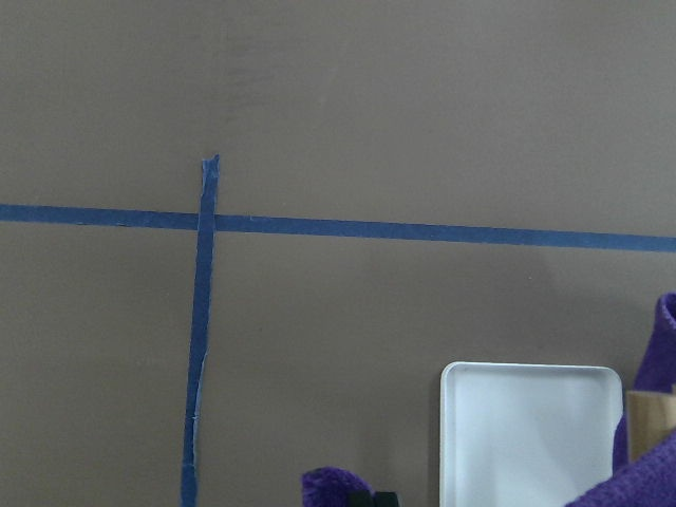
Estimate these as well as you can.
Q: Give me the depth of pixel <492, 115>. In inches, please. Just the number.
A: 12.4
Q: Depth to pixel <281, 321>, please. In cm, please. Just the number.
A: 28.6
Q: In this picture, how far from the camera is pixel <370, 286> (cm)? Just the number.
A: 29.3
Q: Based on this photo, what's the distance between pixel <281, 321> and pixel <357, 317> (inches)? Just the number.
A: 1.8
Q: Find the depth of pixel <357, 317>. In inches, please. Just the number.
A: 11.4
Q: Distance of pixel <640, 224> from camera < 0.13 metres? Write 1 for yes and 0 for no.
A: 0
